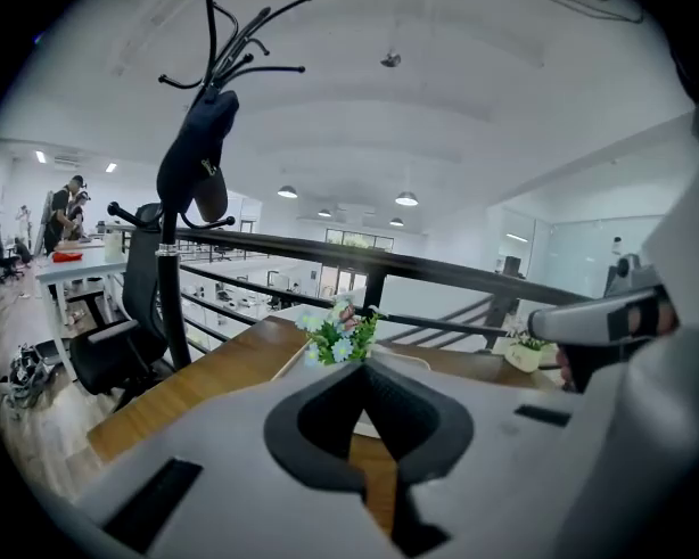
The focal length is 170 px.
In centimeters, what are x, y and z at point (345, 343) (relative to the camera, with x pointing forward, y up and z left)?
(25.5, -9.8, 0.7)

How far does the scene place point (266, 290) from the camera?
2.389ft

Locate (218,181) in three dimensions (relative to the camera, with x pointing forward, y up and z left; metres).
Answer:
(0.304, 0.218, 0.297)

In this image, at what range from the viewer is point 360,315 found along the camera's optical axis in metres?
0.640

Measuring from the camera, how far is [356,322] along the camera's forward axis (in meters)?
0.286

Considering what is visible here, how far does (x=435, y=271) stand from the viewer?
1.802 feet

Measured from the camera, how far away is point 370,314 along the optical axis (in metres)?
0.629

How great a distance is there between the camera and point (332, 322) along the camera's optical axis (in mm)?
275

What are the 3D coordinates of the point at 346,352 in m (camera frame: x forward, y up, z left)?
(0.248, -0.110, 0.005)

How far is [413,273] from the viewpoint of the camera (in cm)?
56.7

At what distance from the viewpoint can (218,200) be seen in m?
0.338

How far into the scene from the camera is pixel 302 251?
2.047 feet
